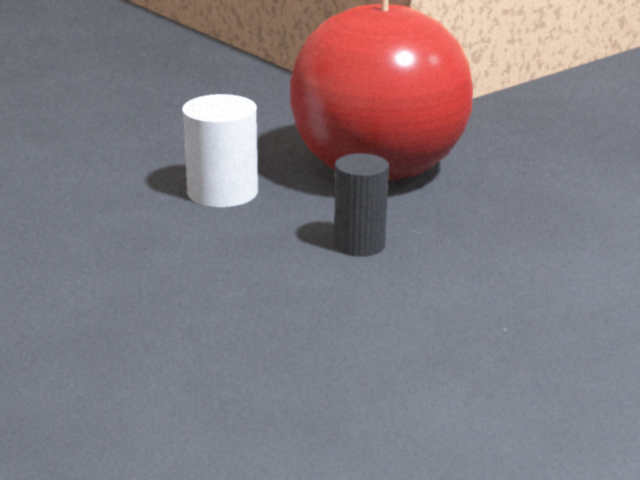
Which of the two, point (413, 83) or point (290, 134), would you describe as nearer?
point (413, 83)

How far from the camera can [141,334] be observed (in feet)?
1.025

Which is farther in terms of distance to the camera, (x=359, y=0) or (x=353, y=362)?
(x=359, y=0)

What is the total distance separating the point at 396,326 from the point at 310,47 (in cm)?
12.1

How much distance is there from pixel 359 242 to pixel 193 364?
80 millimetres

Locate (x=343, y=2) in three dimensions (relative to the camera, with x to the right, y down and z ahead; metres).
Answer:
(0.011, -0.107, 0.474)

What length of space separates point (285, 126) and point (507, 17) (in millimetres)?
117

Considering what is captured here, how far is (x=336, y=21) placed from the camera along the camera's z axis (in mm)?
387

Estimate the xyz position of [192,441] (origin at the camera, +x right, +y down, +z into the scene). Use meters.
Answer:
(-0.033, 0.051, 0.269)

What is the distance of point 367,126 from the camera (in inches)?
14.67

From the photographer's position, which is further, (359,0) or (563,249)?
(359,0)

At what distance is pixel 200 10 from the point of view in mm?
569

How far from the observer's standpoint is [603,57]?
0.544 meters

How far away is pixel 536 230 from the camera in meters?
0.373

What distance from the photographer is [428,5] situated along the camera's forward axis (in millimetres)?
448

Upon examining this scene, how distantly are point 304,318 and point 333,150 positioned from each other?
86mm

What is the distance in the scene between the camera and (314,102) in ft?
1.245
